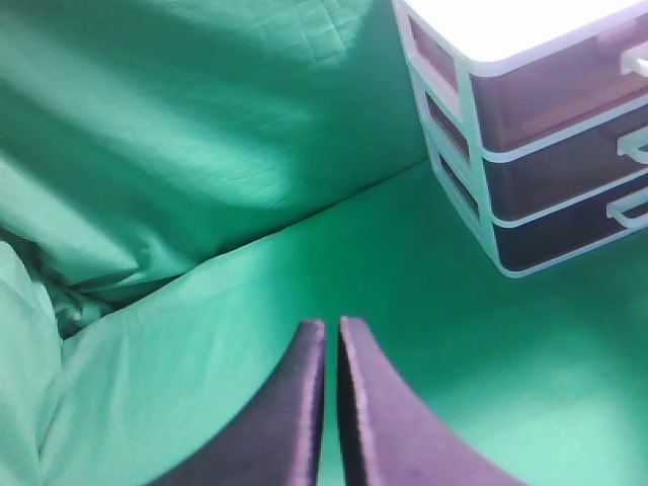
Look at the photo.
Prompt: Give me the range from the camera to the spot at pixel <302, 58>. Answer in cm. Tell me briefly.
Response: Measured from the camera, the spot at pixel <302, 58> is 58.8 cm away.

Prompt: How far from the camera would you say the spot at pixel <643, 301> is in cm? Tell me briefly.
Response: The z-distance from the camera to the spot at pixel <643, 301> is 52.3 cm.

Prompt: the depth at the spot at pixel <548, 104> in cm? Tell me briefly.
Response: From the lens, the spot at pixel <548, 104> is about 43.0 cm away.

